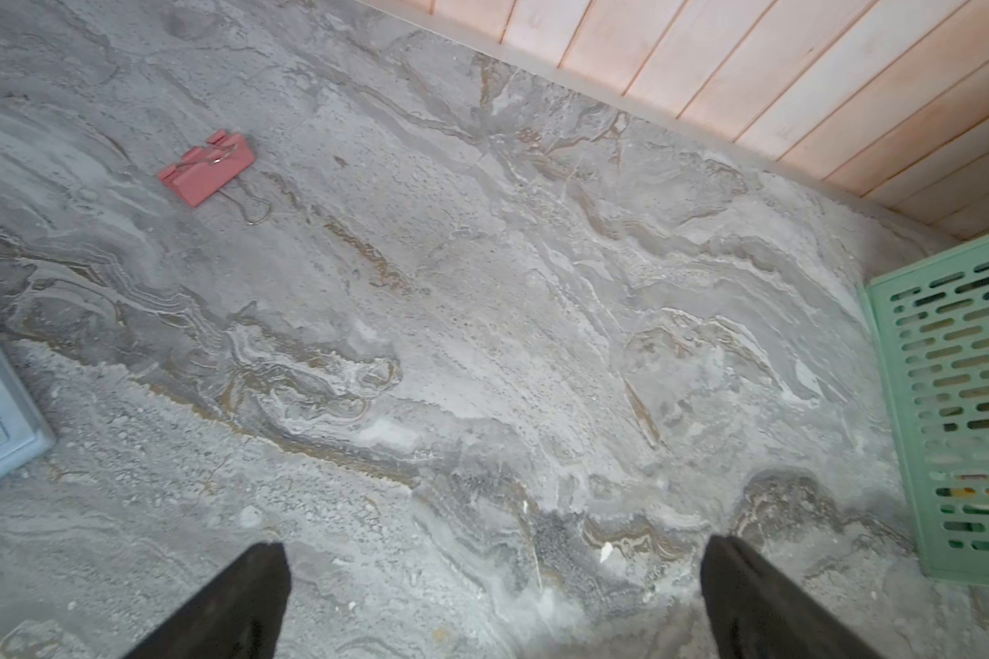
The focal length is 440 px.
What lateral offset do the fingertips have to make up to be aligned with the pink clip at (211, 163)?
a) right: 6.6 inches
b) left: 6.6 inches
b)
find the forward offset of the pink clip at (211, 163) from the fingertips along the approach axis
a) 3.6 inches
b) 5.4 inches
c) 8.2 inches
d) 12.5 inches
c)
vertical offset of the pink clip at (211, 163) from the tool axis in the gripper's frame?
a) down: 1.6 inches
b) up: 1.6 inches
b)
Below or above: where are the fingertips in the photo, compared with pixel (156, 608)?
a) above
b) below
a)
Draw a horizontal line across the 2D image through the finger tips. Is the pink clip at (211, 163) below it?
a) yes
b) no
b)
